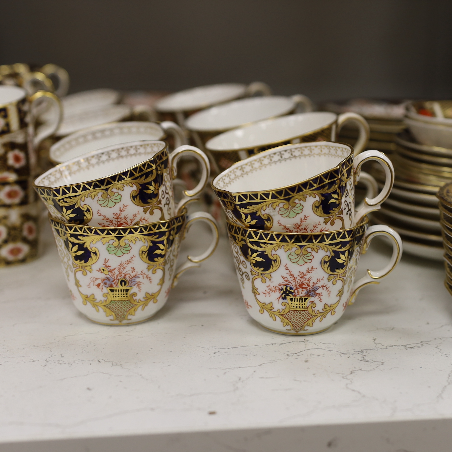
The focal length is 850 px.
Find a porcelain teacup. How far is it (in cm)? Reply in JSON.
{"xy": [299, 187], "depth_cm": 49.3}
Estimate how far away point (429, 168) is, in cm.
61.2
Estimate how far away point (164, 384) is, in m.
0.479
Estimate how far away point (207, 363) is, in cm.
49.9
